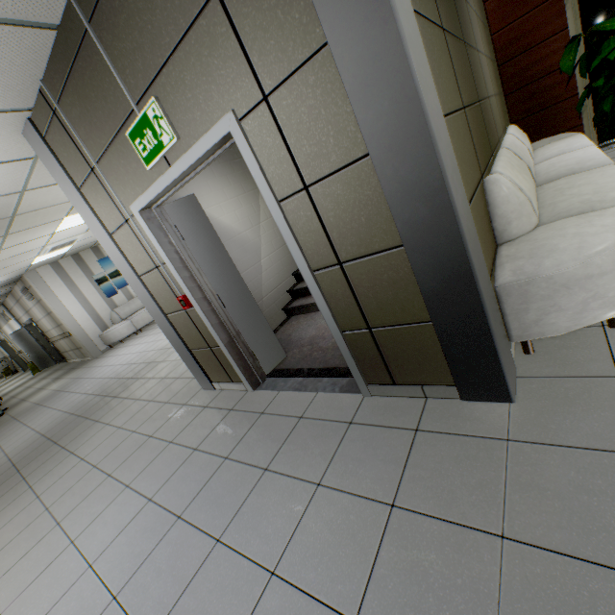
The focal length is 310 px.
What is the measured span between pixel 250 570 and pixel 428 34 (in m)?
3.06

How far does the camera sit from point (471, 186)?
1.95 meters

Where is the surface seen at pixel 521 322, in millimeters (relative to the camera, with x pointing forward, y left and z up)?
(1952, -1357, -95)

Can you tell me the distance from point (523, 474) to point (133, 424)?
170 inches

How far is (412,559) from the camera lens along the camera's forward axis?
4.48 feet

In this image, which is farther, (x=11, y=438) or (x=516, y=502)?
(x=11, y=438)

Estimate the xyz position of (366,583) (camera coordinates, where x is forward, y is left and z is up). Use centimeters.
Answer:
(136, -26, -123)

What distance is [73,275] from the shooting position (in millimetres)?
10312

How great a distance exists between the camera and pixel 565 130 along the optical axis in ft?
18.2

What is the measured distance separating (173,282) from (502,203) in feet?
9.60

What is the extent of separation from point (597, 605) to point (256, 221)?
4.87 m

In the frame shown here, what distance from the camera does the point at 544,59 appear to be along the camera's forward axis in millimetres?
5223

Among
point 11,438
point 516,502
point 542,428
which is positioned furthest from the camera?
point 11,438

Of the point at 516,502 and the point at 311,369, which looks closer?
the point at 516,502

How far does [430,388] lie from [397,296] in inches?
28.4

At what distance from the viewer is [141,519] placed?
2389 millimetres

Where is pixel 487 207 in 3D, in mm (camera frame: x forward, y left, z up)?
(2299, -1347, 751)

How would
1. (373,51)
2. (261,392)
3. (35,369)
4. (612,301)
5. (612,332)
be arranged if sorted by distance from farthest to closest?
(35,369) > (261,392) > (612,332) > (612,301) > (373,51)

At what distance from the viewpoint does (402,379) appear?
2.21 meters

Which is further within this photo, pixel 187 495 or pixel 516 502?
pixel 187 495

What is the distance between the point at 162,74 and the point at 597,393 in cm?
310

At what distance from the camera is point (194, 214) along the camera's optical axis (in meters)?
3.12

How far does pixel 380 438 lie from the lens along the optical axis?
6.67ft
